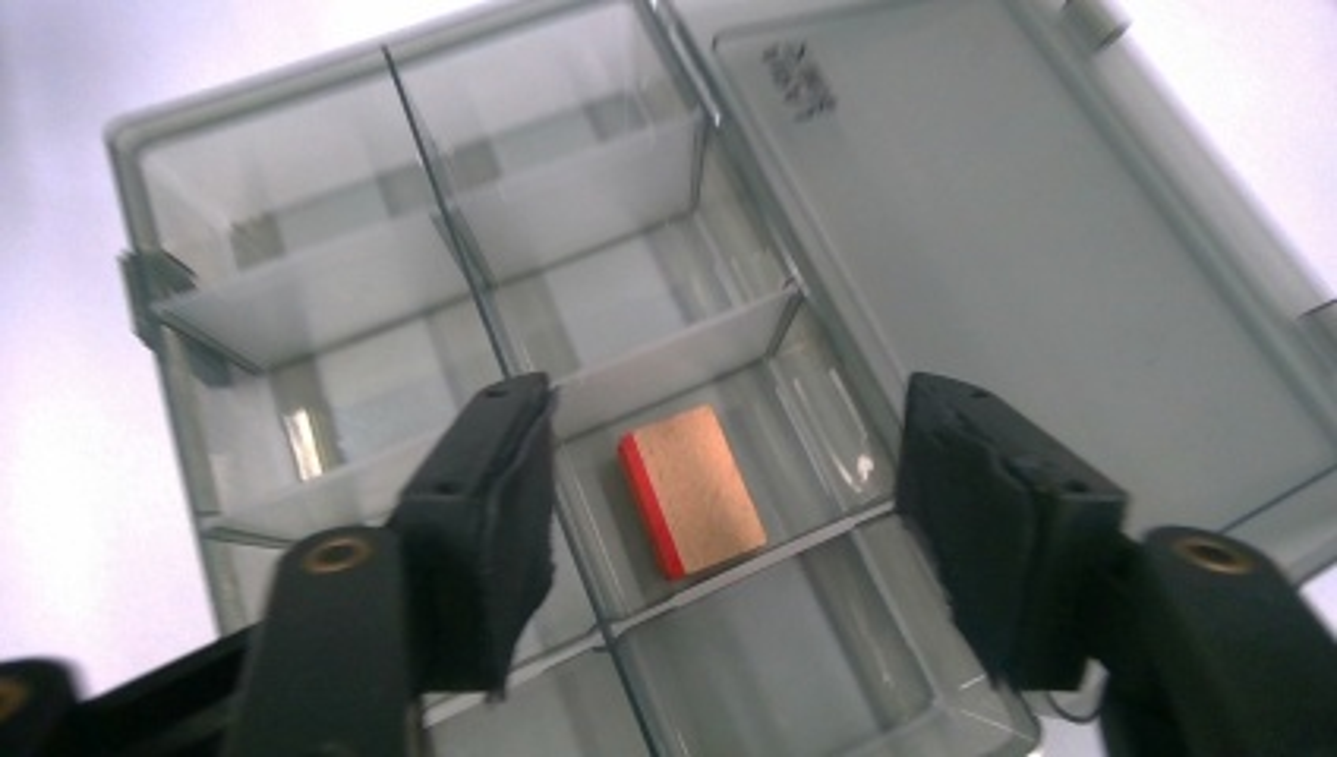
Input: A box must be placed so both the small orange-edged block at (688, 490) and the lid are to its right in the image. Which one should it sit just beside, the lid or the small orange-edged block at (688, 490)?
Output: the small orange-edged block
Input: If the photo were read like a map with north at the top, which of the small orange-edged block at (688, 490) or the lid would be further south?
Output: the small orange-edged block
Input: If the small orange-edged block at (688, 490) and the lid swapped places, which one would move rightward in the picture, the lid or the small orange-edged block at (688, 490)?
Output: the small orange-edged block
